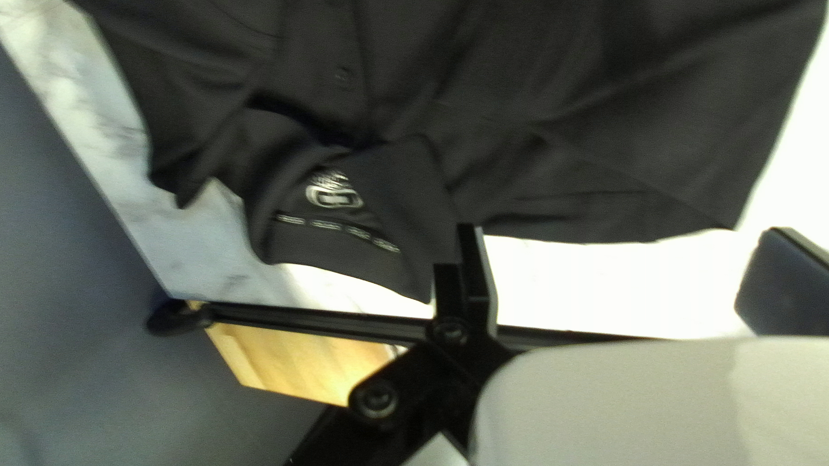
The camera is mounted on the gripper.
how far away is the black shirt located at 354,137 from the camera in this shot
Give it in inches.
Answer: ~12.1 inches
